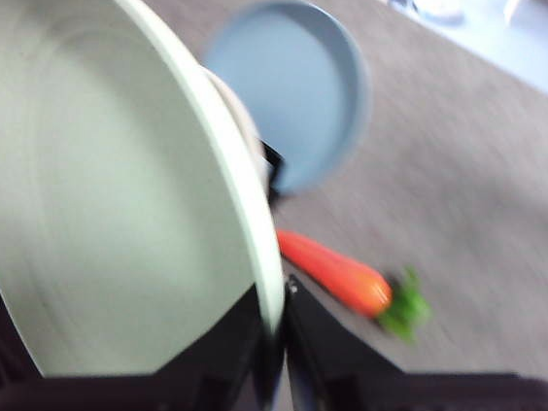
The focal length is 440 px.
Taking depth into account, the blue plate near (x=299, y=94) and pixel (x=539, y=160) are 15.5 inches apart.
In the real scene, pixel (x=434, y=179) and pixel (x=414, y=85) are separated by 7.9 inches, point to point.
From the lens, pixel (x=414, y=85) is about 27.9 inches away.
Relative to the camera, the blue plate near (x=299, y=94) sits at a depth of 19.0 inches.
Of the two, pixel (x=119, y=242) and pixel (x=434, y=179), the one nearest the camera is pixel (x=119, y=242).
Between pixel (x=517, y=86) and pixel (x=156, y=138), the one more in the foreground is pixel (x=156, y=138).
